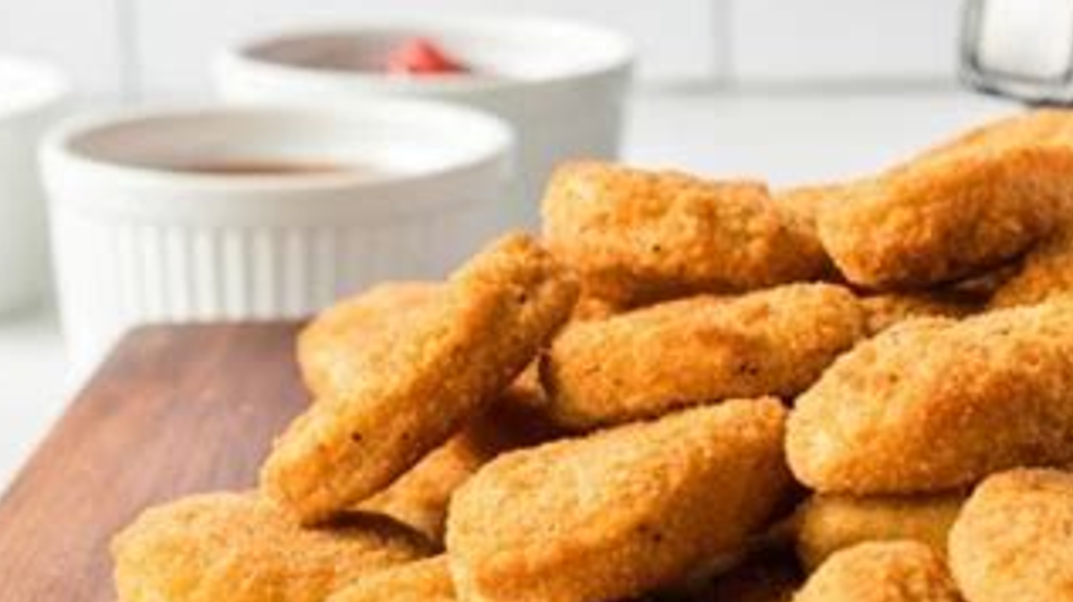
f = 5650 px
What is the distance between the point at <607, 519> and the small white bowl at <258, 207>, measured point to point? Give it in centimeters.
About 25.3 cm

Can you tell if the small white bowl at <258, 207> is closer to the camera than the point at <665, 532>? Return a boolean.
False

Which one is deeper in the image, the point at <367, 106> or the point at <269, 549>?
The point at <367, 106>

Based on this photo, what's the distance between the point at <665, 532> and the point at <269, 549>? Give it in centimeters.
About 7.1 cm

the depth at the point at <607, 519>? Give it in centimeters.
About 80.1 cm

